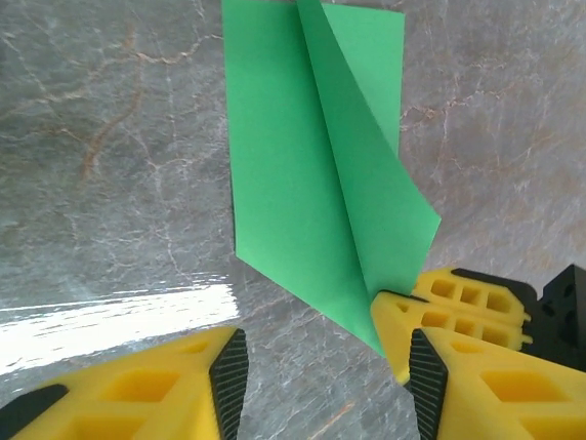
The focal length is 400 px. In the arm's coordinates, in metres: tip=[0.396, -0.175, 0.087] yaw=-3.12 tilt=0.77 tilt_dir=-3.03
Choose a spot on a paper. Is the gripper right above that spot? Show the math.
Paper: pixel (335, 224)
Going straight down, the gripper lands at: (185, 239)
Error right in the picture ~ 0.071 m
Error up in the picture ~ -0.018 m, ignoring height (the point only appears above the landing spot because of the viewpoint)
Picture right, in the arm's axes = (cos(yaw), sin(yaw)) = (cos(-3.12), sin(-3.12)) = (-1.000, -0.022)
Picture up, in the arm's axes = (-sin(yaw), cos(yaw)) = (0.022, -1.000)
Move = error right * picture right + error up * picture up = 0.071 * (-1.000, -0.022) + (-0.018) * (0.022, -1.000) = (-0.071, 0.016) m
Target = tip + move = (0.396, -0.175) + (-0.071, 0.016) = (0.325, -0.159) m
Length of the move = sqrt((-0.071)**2 + 0.016**2) = 0.073 m
Lined up (within 0.02 m)? 0.073 >= 0.02, so no
